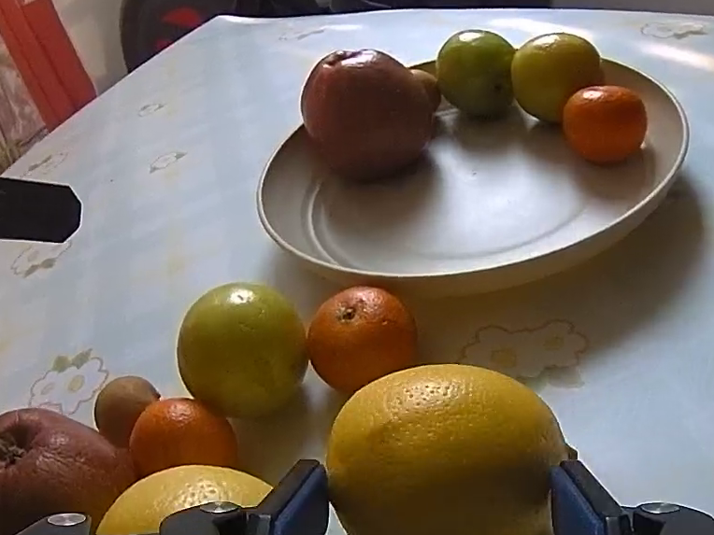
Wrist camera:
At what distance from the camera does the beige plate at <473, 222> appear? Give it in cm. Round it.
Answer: I'd estimate 32 centimeters.
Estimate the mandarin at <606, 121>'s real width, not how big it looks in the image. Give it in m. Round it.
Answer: roughly 0.04 meters
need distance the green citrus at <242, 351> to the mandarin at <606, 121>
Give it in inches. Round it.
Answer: They're about 8 inches apart.
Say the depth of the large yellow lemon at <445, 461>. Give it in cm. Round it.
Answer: Approximately 13 centimeters.
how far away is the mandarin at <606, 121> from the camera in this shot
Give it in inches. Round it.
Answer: The depth is 12 inches.
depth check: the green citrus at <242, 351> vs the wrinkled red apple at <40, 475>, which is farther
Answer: The green citrus, I'd say.
